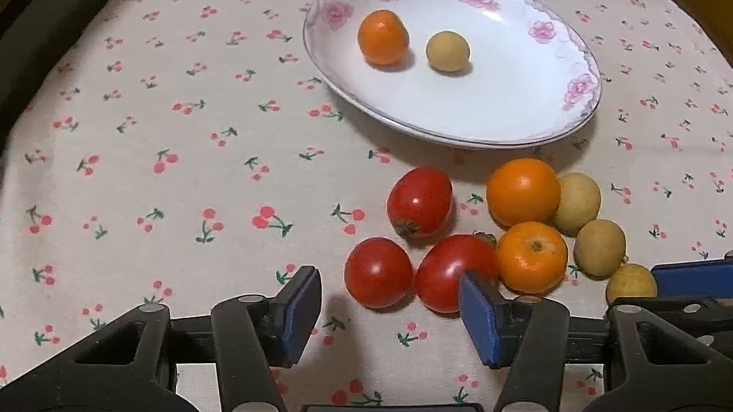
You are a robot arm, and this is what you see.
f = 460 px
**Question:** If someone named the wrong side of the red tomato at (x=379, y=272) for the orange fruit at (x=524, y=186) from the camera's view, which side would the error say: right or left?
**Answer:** left

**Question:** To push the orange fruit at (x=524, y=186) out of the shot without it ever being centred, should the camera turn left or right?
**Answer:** left

